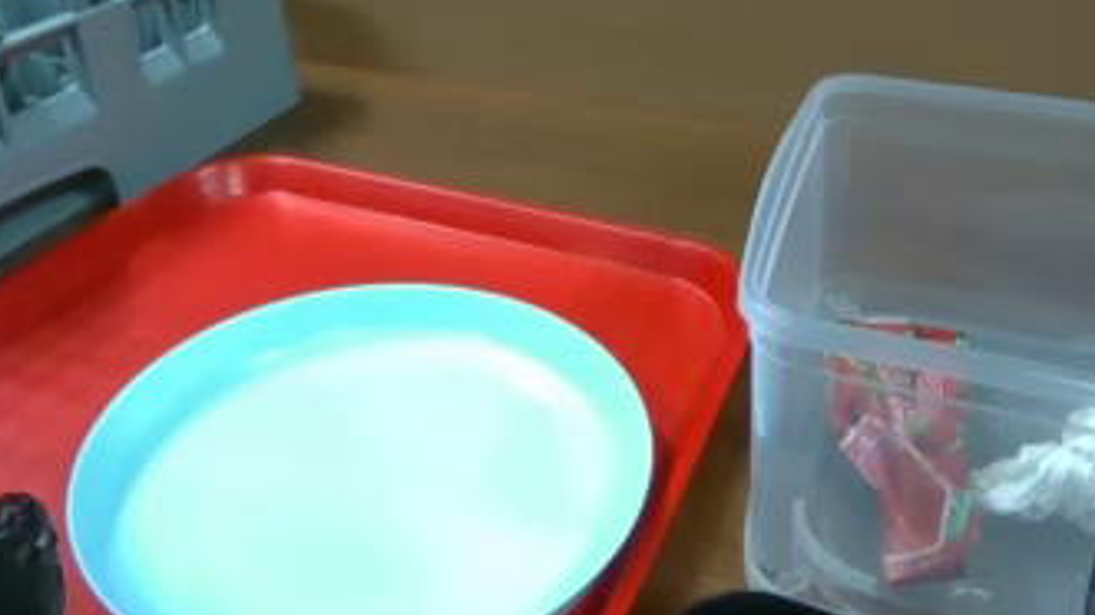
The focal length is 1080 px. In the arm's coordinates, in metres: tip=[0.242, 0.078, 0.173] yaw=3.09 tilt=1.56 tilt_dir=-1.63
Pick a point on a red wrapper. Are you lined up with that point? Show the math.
Red wrapper: at (898, 408)
Spot straight below the gripper: below the image
Offset right in the image ≈ 0.084 m
Offset up in the image ≈ 0.151 m
Image right, in the arm's axes = (cos(yaw), sin(yaw)) = (cos(3.09), sin(3.09)) = (-0.999, 0.052)
Image up, in the arm's axes = (-sin(yaw), cos(yaw)) = (-0.052, -0.999)
Move = offset right * image right + offset up * image up = 0.084 * (-0.999, 0.052) + 0.151 * (-0.052, -0.999) = (-0.092, -0.146) m
Goal = tip + move = (0.242, 0.078) + (-0.092, -0.146) = (0.150, -0.068) m
Distance to move = sqrt((-0.092)^2 + (-0.146)^2) = 0.173 m
Lined up (within 0.02 m)? 0.173 >= 0.02, so no
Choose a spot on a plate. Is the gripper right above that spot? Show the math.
Plate: at (362, 474)
Spot straight below the gripper: below the image
Offset right in the image ≈ -0.070 m
Offset up in the image ≈ 0.210 m
Image right, in the arm's axes = (cos(yaw), sin(yaw)) = (cos(3.09), sin(3.09)) = (-0.999, 0.052)
Image up, in the arm's axes = (-sin(yaw), cos(yaw)) = (-0.052, -0.999)
Move = offset right * image right + offset up * image up = -0.070 * (-0.999, 0.052) + 0.210 * (-0.052, -0.999) = (0.059, -0.213) m
Goal = tip + move = (0.242, 0.078) + (0.059, -0.213) = (0.301, -0.135) m
Distance to move = sqrt(0.059^2 + (-0.213)^2) = 0.221 m
Lined up (within 0.02 m)? 0.221 >= 0.02, so no
